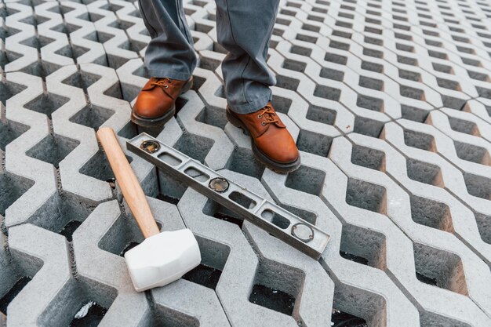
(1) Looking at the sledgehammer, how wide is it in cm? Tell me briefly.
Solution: Roughly 11.2 centimeters.
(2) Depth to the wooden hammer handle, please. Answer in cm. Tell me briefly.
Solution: It's about 83.5 centimeters away.
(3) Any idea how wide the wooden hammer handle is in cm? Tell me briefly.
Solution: I'd say 3.8 centimeters.
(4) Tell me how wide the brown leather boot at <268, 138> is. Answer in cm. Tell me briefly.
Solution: That'd be about 9.2 centimeters.
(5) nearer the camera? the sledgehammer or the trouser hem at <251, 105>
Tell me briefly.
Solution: That's the sledgehammer.
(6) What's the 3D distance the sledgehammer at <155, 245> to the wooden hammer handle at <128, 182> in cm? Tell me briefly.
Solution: It comes to 17.7 centimeters.
